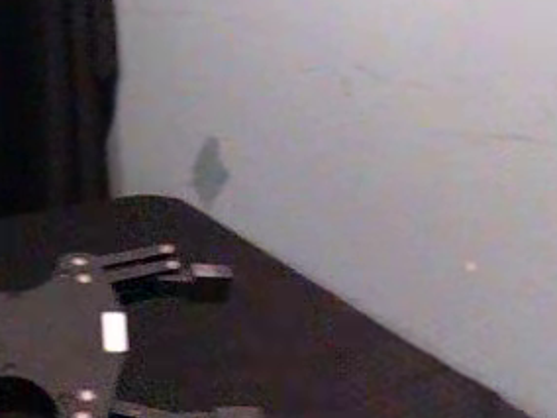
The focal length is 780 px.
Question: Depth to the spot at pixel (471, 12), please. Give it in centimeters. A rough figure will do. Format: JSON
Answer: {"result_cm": 49}

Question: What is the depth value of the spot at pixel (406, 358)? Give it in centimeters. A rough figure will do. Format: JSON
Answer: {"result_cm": 54}

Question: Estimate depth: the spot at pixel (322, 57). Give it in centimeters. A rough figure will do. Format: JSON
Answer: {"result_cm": 61}

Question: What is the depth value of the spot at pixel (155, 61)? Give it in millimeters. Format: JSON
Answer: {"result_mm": 822}

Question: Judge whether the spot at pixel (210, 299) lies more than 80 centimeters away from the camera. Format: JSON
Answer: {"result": false}

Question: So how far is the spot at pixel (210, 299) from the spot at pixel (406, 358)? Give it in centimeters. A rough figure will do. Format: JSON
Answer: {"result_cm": 24}

